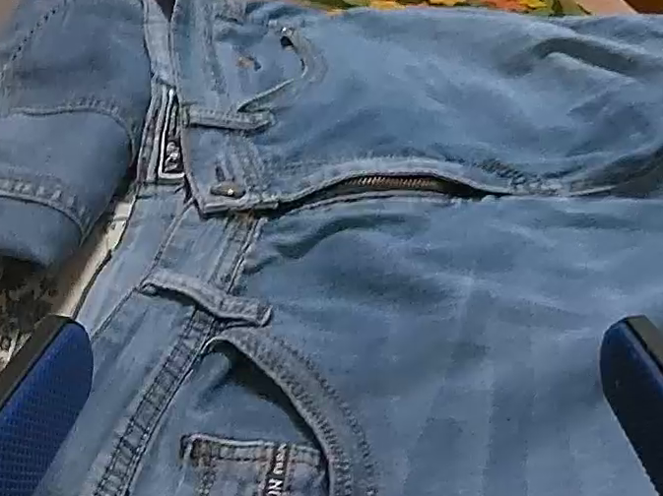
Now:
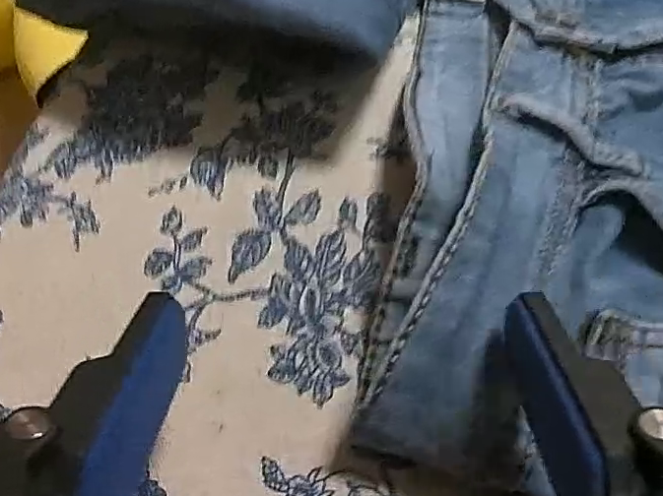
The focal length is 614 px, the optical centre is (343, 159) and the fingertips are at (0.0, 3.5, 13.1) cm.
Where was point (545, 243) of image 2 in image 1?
[150, 389]
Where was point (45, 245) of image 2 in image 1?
out of view
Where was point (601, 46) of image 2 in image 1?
[264, 205]
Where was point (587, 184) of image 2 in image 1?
[209, 336]
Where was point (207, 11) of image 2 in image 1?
out of view
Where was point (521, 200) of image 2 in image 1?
[129, 361]
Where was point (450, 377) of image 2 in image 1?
[73, 489]
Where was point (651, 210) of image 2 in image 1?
[250, 354]
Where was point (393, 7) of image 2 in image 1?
[68, 218]
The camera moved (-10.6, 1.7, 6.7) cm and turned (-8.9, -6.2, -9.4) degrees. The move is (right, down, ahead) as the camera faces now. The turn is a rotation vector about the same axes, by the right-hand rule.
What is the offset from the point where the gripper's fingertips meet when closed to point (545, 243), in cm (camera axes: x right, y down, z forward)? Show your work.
Match in image 1: (150, 389)
Lens distortion: too large to triangulate
Estimated depth ≈ 15.2 cm
Right of the camera ≈ 5.2 cm
Down from the camera ≈ 2.2 cm
Offset = (right, down, depth) − fingertips = (5.2, 2.2, 15.2) − (0.0, 3.5, 13.1) = (5.2, -1.3, 2.1) cm
Would the fingertips close on that exact spot? no
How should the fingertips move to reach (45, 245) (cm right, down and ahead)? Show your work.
Match in image 1: out of view, so can't triangulate
Estimated depth ≈ 15.5 cm
Right of the camera ≈ -8.2 cm
Down from the camera ≈ 2.4 cm
Offset = (right, down, depth) − fingertips = (-8.2, 2.4, 15.5) − (0.0, 3.5, 13.1) = (-8.2, -1.1, 2.4) cm
Would the fingertips close on that exact spot? no
